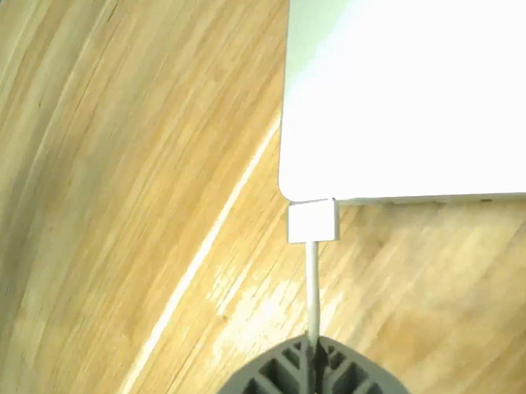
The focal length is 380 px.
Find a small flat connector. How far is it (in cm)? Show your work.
Pixel: (313, 222)
Edges: (310, 201), (314, 241)
Span in pixels = √((314 − 310)² + (241 − 201)²) = 40 px
Actual span ≈ 1.3 cm
Distance = focal length × actual span / span in pixels = 380 × 1.3 / 40 = 12.3 cm
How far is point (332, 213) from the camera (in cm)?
11.7
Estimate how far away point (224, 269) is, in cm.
17.8
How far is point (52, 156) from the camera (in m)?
0.269
